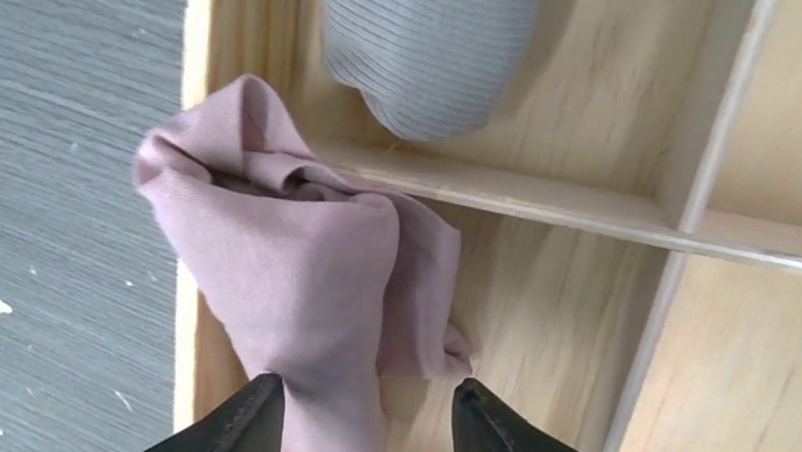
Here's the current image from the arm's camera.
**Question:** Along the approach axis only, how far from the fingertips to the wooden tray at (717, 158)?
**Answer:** 1.1 centimetres

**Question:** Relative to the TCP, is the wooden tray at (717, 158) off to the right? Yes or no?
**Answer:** yes

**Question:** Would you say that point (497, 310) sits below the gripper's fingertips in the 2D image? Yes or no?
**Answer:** no

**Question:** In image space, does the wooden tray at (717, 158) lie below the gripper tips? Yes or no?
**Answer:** no

